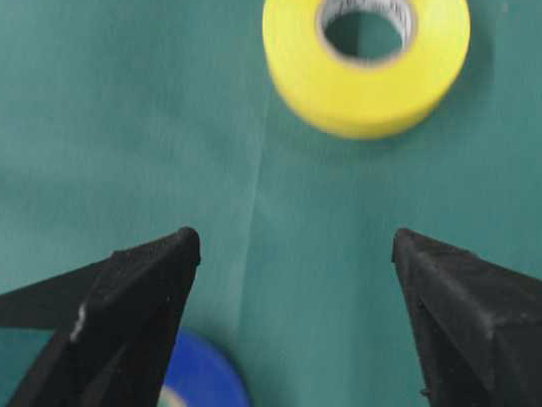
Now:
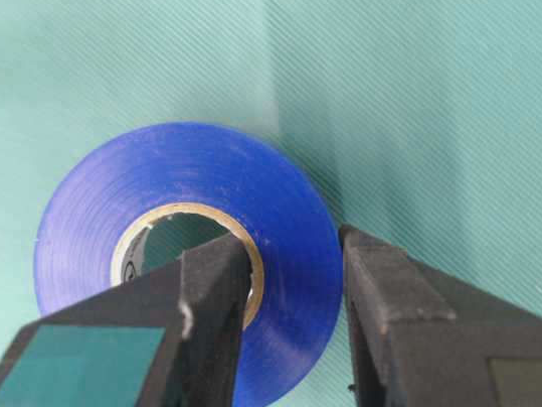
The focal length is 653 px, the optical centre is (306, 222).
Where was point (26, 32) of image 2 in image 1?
[60, 179]
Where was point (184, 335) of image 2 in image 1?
on the gripper
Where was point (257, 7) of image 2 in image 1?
[245, 207]
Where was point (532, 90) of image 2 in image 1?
hidden
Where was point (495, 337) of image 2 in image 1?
on the gripper
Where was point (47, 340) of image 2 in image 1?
on the gripper
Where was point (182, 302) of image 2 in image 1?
on the gripper
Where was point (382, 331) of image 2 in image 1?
on the gripper
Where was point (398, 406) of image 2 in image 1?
on the gripper
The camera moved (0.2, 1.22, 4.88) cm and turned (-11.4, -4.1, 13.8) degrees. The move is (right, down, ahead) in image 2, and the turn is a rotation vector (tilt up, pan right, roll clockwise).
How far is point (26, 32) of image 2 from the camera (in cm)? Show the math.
Match in image 1: (60, 179)
Lens distortion: small
Without the rotation = (60, 179) rotated by (11.4, 4.1, -13.8) degrees = (88, 104)
Parallax in y = 104 - 32 = 72 px
Pixels from centre = 104 - 222 = -118 px
Depth = (focal length * move down - pixels from centre * move ahead) / parallax = (653 * 1.22 - (-118) * 4.88) / 72 = (796.66 - (-575.84)) / 72 = 1372.5 / 72 = 19.1 cm
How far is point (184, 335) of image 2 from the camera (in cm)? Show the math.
Match in image 1: it moves with the camera, so can't triangulate
Estimated depth ~ 9.1 cm
